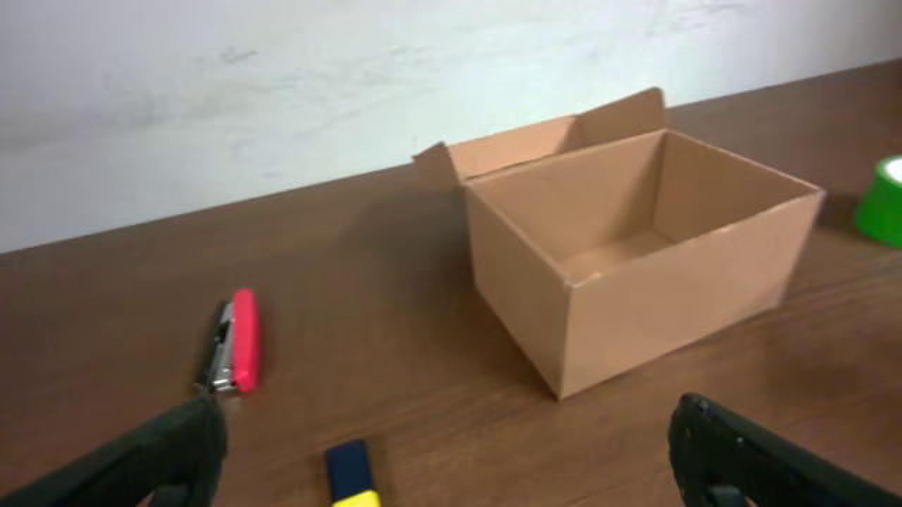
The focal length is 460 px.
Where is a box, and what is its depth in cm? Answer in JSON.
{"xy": [640, 230], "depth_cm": 44.0}
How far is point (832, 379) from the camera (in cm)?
29.1
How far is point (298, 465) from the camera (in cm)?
28.2
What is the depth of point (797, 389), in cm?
28.8
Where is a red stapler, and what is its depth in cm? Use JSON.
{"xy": [230, 366], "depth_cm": 33.4}
